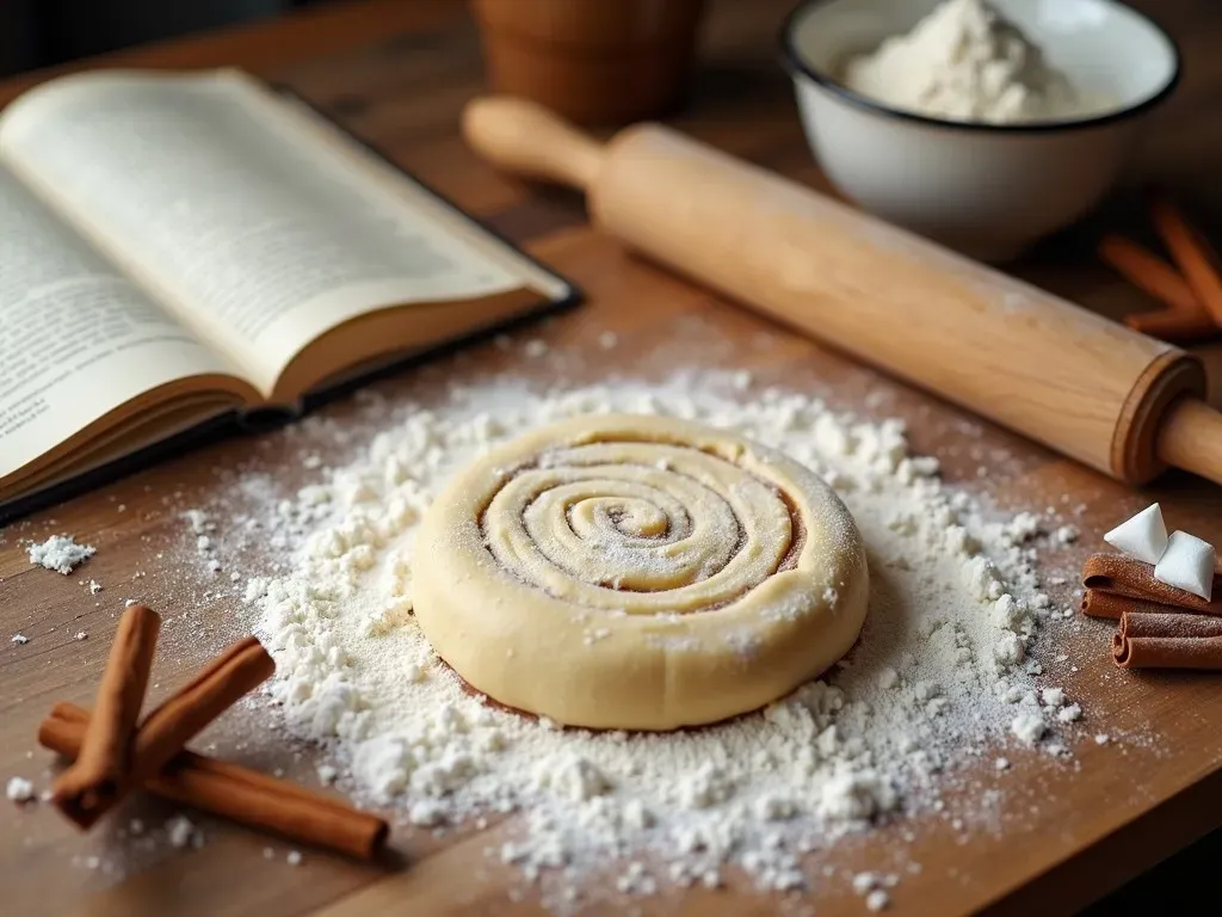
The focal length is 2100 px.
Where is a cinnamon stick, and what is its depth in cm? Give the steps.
Location: (239, 794)
Edge pixels: (41, 725), (383, 843)
Size in pixels = √((383 - 41)² + (843 - 725)²) = 362 px
Actual size ≈ 10.8 cm
Depth = focal length × actual size / size in pixels = 2100 × 10.8 / 362 = 62.7 cm
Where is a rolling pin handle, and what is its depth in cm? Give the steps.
Location: (530, 141)
Edge pixels: (462, 112), (598, 168)
Size in pixels = √((598 - 462)² + (168 - 112)²) = 147 px
Actual size ≈ 6.7 cm
Depth = focal length × actual size / size in pixels = 2100 × 6.7 / 147 = 95.7 cm
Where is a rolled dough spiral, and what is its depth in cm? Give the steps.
Location: (637, 572)
Edge pixels: (413, 565), (868, 576)
Size in pixels = √((868 - 413)² + (576 - 565)²) = 455 px
Actual size ≈ 14.9 cm
Depth = focal length × actual size / size in pixels = 2100 × 14.9 / 455 = 68.8 cm
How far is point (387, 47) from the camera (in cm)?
111.6
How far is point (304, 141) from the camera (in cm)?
97.1
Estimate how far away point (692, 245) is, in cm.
89.0
